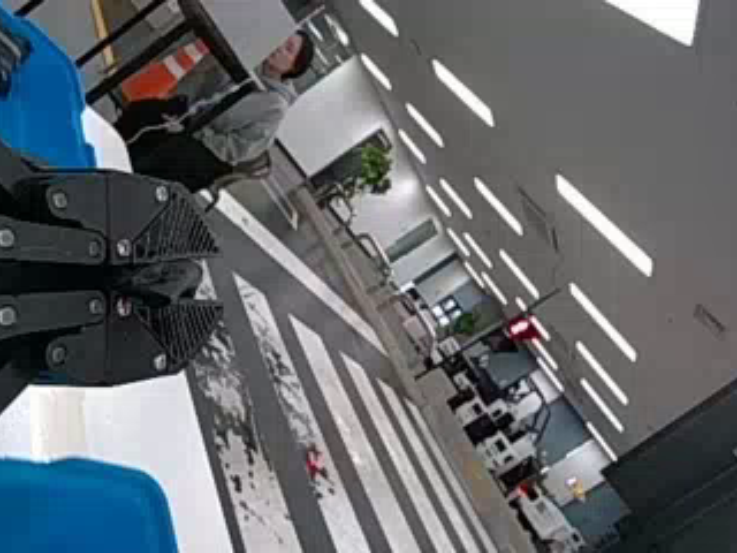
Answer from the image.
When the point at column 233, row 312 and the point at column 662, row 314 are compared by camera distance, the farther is the point at column 662, row 314.
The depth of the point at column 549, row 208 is 5.4 m.
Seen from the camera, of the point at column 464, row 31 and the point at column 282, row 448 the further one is the point at column 464, row 31.
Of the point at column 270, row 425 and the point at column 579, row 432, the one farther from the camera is the point at column 579, row 432.
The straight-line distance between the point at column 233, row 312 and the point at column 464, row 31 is 3.5 m.
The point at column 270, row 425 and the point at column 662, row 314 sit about 3.7 m from each other.
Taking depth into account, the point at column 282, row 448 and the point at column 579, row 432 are 6.6 m apart.
